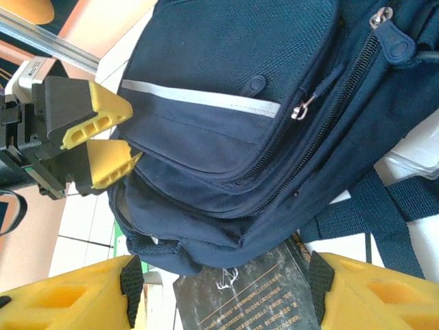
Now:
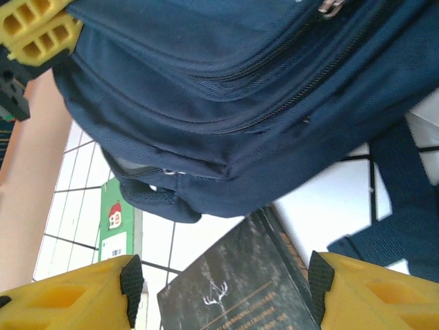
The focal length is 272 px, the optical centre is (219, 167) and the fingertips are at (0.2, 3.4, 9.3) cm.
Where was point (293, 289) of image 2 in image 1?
[296, 270]
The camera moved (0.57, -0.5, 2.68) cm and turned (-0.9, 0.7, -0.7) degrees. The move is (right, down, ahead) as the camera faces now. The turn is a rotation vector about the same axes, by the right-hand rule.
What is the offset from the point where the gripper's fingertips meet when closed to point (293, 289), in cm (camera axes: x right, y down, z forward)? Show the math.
In image 1: (296, 270)
Lens distortion: small
Without the rotation = (296, 270) rotated by (0.9, -0.7, 0.7) degrees = (291, 266)
Parallax in y = 266 - 289 = -23 px
Pixels from centre = 266 - 167 = 99 px
Depth = (focal length · move down - pixels from centre · move ahead) / parallax = (272 · (-0.5) - 99 · 2.68) / (-23) = (-136 - 265.32) / (-23) = -401.32 / (-23) = 17.4 cm
Right of the camera = (x - centre x) · depth / focal length = (293 - 219) · 17.4 / 272 = 4.7 cm
Down from the camera = (y - centre y) · depth / focal length = (289 - 167) · 17.4 / 272 = 7.8 cm
Offset = (right, down, depth) - fingertips = (4.7, 7.8, 17.4) - (0.2, 3.4, 9.3) = (4.5, 4.4, 8.1) cm
Between the fingers? no
